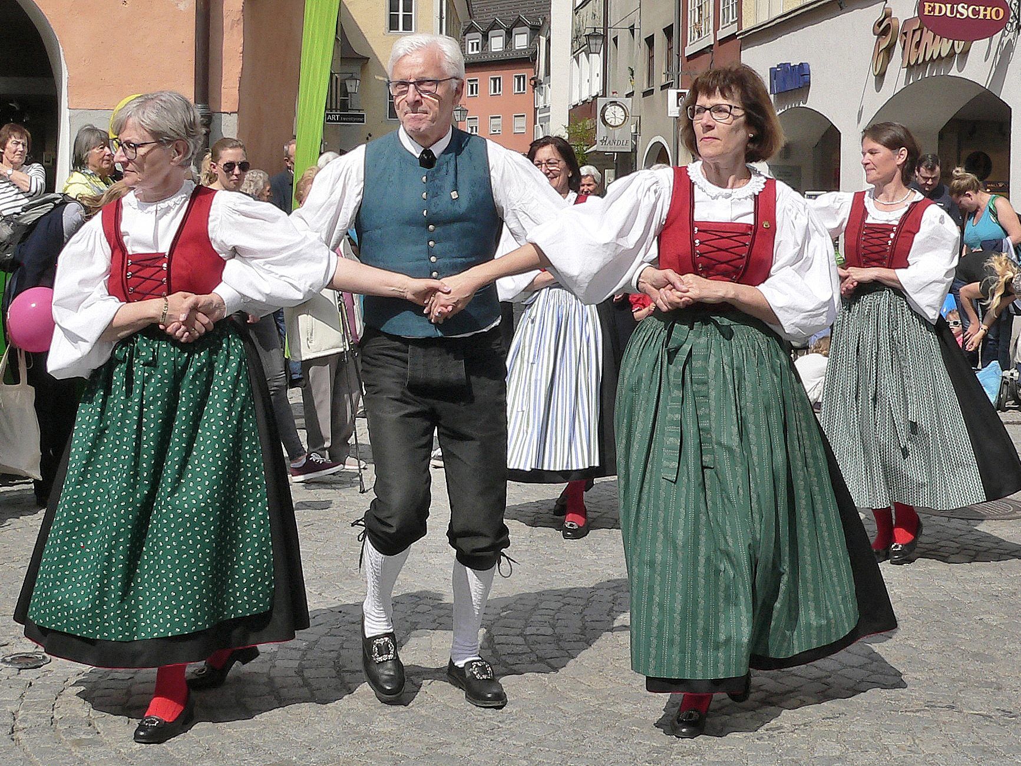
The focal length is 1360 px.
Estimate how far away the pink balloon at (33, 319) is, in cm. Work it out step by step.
Edges: (31, 287), (31, 353)
Real size ≈ 22.1 cm
Size in the image = 353 - 287 = 66 px
Distance = focal length * real size / size in the image = 1360 * 22.1 / 66 = 455.4 cm
